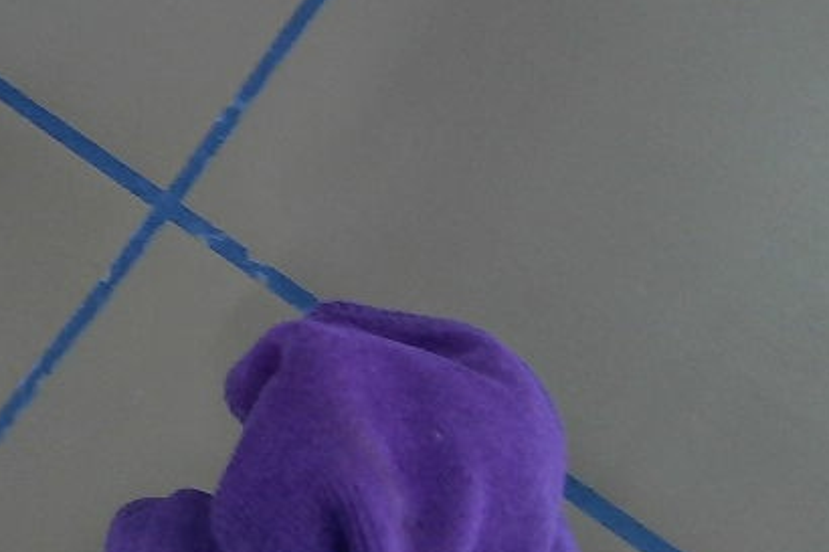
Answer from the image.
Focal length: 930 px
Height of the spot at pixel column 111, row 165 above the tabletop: 0 millimetres
